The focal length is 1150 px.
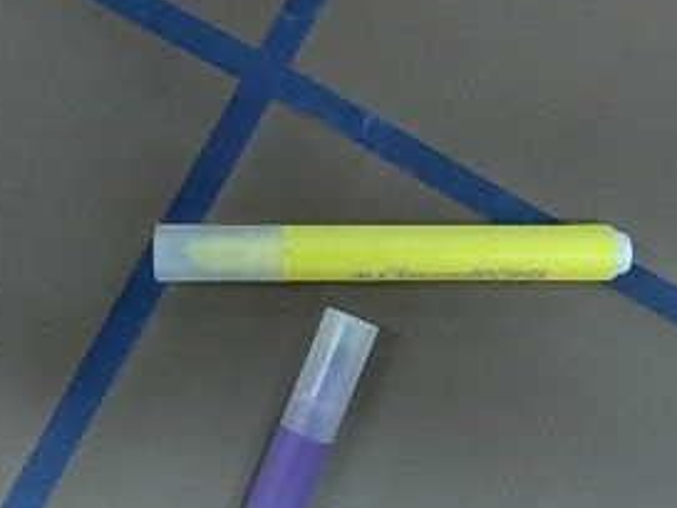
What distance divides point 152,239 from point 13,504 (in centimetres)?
8.2

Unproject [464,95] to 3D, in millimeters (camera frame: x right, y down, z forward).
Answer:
(36, -46, 329)

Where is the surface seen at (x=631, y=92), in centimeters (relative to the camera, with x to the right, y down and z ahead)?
(8.5, -4.7, 33.4)

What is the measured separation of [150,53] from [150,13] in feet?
0.037

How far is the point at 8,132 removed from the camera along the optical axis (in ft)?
1.046

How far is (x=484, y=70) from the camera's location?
0.330 metres

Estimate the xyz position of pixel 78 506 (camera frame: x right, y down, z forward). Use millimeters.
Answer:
(-72, 70, 319)

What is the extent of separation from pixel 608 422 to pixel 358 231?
92mm

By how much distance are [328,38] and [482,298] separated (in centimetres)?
8.6

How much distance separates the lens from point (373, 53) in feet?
1.074

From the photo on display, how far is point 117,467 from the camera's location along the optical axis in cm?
32.0

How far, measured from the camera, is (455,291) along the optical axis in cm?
32.9

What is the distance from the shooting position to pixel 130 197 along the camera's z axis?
1.055 feet

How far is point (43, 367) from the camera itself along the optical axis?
31.9cm

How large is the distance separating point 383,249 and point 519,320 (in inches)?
1.83

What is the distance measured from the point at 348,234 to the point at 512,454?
7.9 centimetres

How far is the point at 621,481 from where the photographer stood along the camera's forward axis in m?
0.332

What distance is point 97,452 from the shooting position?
0.320 meters
